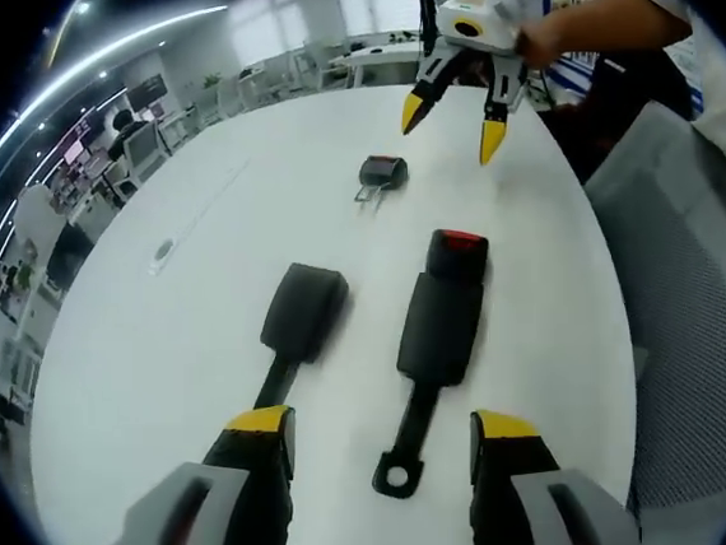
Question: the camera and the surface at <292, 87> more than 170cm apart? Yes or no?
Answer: Yes.

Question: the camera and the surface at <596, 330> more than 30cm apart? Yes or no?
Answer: No.

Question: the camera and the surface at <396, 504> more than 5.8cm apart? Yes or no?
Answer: Yes.

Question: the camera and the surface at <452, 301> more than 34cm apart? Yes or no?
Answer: No.

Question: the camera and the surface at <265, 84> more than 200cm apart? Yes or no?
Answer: Yes.

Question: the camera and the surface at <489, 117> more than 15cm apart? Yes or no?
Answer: Yes.

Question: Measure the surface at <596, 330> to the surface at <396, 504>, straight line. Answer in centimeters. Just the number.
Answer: 21

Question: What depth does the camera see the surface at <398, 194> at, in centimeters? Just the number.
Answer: 31

